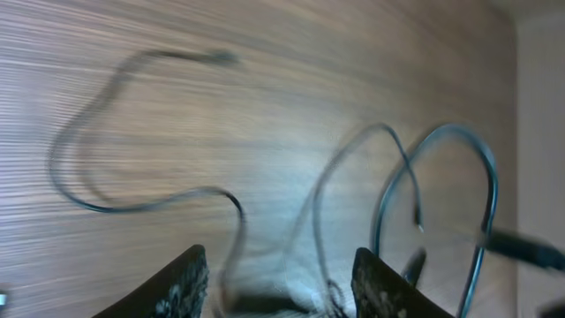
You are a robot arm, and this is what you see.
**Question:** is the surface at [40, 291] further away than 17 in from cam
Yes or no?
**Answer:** no

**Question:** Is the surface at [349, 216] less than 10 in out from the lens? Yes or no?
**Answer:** no

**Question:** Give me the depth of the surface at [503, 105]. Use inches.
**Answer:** 25.5 in

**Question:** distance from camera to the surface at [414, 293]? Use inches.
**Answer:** 2.5 in

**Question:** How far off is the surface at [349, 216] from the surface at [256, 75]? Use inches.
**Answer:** 8.2 in

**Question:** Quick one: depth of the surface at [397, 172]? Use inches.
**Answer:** 16.7 in

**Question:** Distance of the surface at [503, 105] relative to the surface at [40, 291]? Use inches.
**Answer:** 33.0 in

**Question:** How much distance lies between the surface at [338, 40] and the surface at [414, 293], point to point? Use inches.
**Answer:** 13.7 in

